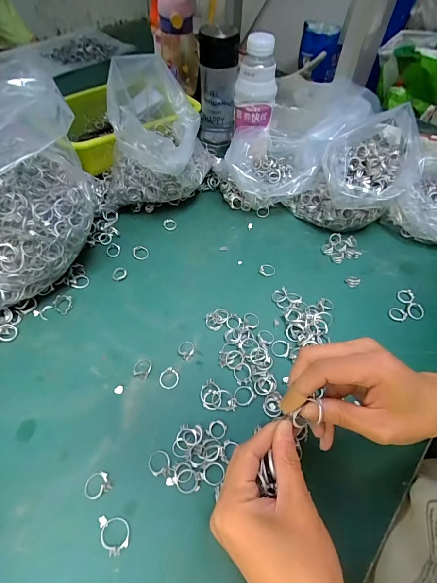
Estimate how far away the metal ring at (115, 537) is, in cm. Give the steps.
Opposite edges: (114, 517), (114, 556)
Real span ~ 3.4 cm
Span in pixels = 556 - 517 = 39 px
Focal length ~ 320 px
Depth = focal length * real span / span in pixels = 320 * 3.4 / 39 = 27.9 cm
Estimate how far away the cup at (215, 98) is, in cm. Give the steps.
Opposite edges: (218, 26), (218, 157)
Real span ~ 24.0 cm
Span in pixels = 157 - 26 = 131 px
Depth = focal length * real span / span in pixels = 320 * 24.0 / 131 = 58.6 cm
